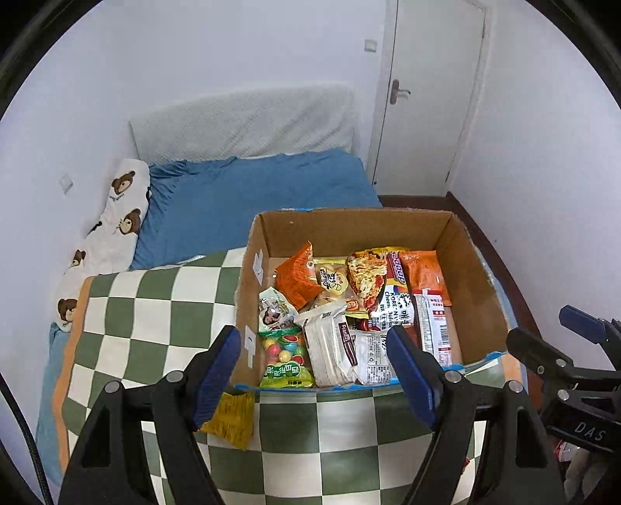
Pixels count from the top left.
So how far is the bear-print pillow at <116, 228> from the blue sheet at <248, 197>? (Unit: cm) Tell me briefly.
Around 70.3 centimetres.
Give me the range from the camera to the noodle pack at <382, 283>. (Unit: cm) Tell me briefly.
Close to 35.2 centimetres.
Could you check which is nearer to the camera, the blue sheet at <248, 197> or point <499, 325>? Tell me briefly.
Point <499, 325>, it seems.
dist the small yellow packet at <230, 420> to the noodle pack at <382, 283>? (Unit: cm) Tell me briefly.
Around 29.1 centimetres, point to point.
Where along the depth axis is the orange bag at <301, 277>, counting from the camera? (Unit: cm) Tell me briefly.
The depth is 33.9 centimetres.
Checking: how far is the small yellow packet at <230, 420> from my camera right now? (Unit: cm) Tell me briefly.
Looks like 24.5 centimetres.
